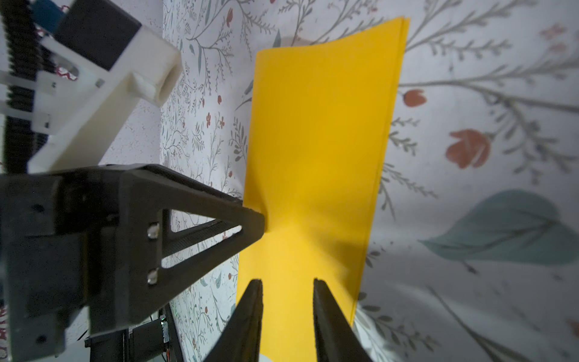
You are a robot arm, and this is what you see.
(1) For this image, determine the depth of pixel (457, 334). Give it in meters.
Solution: approximately 0.066 meters
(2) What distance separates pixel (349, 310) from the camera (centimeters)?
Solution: approximately 9.8 centimeters
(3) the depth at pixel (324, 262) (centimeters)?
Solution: approximately 10.8 centimeters
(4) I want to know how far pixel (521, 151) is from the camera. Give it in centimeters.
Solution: approximately 5.6 centimeters
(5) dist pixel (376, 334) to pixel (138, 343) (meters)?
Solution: approximately 0.490 meters
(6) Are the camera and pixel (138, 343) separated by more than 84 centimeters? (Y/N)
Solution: N
